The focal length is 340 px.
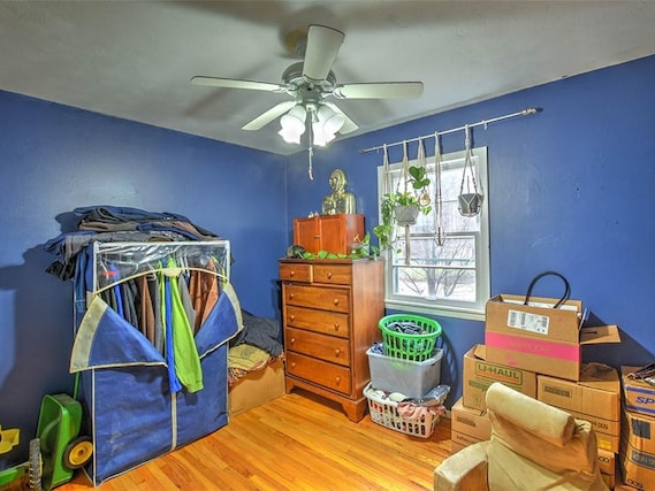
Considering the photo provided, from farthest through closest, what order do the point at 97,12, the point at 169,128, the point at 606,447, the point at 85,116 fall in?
the point at 169,128
the point at 85,116
the point at 606,447
the point at 97,12

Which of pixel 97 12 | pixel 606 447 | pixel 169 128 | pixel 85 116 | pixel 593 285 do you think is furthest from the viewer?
pixel 169 128

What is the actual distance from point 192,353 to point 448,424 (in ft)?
6.34

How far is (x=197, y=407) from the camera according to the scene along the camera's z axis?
2.36 m

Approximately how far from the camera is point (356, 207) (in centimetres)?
313

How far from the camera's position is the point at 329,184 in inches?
131

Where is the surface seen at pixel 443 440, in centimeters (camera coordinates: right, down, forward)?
(80, 135, 232)

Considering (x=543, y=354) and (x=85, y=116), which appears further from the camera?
(x=85, y=116)

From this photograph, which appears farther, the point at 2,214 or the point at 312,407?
the point at 312,407

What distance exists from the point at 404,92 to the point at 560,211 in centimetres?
131

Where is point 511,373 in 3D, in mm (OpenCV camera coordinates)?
(1060, 736, 1946)

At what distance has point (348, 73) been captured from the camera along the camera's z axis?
1972mm

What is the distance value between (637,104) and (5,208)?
3842 mm

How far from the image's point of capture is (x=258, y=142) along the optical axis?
10.9 ft

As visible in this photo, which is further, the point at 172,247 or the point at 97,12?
the point at 172,247

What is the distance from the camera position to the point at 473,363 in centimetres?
208

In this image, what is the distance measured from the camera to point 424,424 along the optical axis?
2322 mm

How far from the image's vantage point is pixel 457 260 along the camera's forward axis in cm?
264

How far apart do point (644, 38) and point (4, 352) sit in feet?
13.2

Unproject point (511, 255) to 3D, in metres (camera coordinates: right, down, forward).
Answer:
(1.28, 0.07, 2.36)

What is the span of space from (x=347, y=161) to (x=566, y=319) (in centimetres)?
217

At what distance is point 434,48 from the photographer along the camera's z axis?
1.77m

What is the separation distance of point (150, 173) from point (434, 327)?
2.63m
